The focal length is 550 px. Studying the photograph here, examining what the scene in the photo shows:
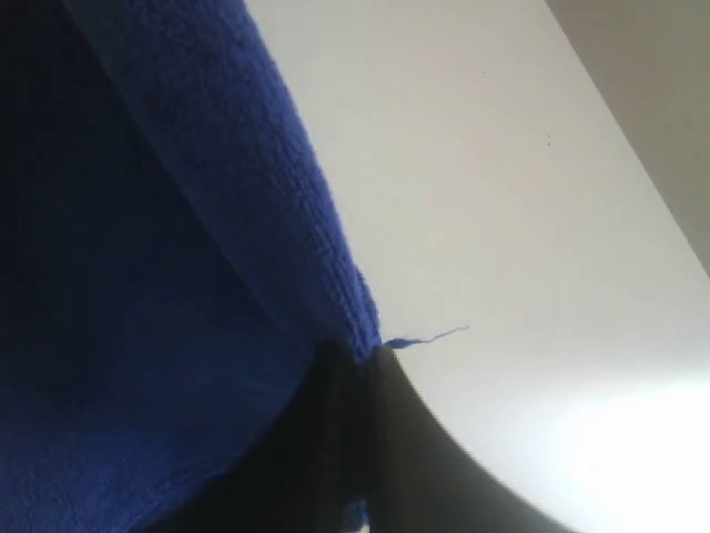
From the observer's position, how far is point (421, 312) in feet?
0.834

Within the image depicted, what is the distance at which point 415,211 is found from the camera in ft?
0.892

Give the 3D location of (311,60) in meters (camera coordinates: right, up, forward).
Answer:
(-0.021, 0.087, 0.264)

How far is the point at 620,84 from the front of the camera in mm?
418

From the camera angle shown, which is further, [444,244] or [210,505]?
[444,244]

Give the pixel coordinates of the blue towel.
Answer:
(144, 278)

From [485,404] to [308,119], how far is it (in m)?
0.157

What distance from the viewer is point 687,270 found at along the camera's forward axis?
1.346ft

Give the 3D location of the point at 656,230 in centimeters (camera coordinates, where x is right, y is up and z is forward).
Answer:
(22.0, 0.8, 40.2)

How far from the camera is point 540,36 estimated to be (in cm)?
39.6

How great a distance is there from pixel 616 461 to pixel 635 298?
110 mm

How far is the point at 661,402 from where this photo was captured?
340mm

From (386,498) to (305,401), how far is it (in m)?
0.026

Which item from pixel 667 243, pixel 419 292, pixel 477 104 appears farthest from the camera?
pixel 667 243

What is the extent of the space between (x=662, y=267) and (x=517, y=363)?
181 mm

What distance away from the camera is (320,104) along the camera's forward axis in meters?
0.258

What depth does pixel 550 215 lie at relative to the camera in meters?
0.335

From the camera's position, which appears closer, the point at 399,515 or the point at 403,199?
the point at 399,515
